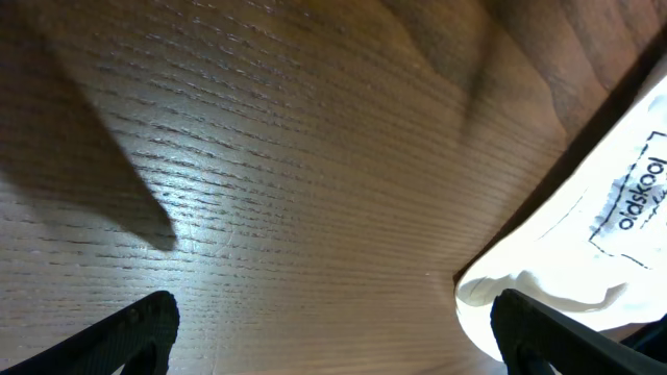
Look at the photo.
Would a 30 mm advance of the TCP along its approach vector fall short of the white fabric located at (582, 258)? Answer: Yes.
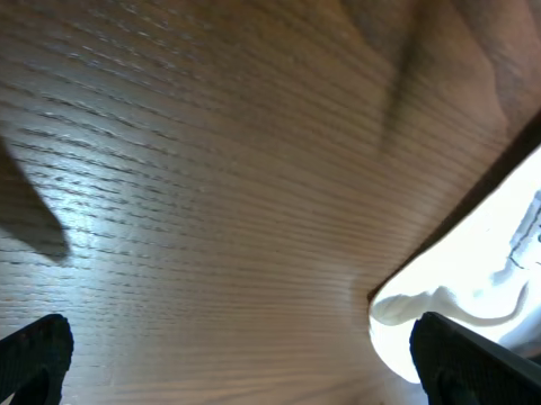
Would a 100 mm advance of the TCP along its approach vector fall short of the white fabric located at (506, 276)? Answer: No.
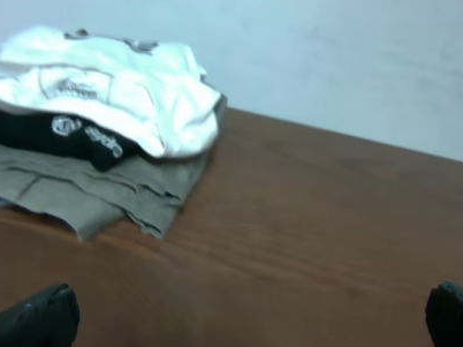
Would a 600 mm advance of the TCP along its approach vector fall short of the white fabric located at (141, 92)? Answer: No.
